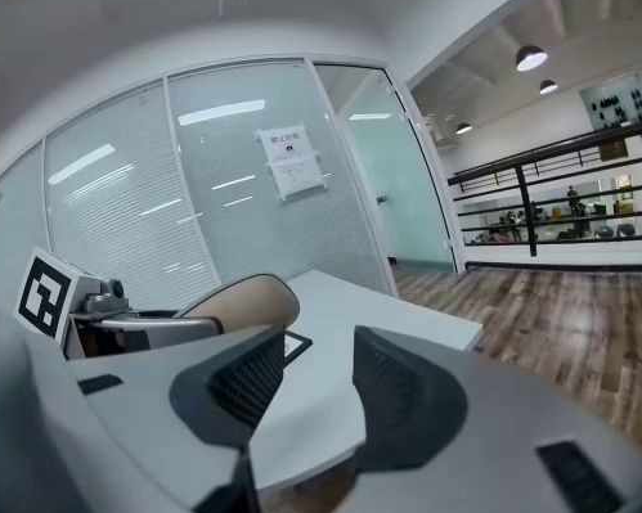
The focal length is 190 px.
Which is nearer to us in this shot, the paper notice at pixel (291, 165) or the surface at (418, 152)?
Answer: The paper notice at pixel (291, 165)
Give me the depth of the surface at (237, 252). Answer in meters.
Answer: Around 1.088 meters
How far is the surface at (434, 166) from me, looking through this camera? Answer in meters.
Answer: Around 1.642 meters
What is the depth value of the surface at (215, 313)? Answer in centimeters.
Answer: Around 15.7 centimeters
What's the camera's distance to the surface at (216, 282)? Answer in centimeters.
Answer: Around 104.0 centimeters
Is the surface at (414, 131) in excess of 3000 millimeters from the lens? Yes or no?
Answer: No
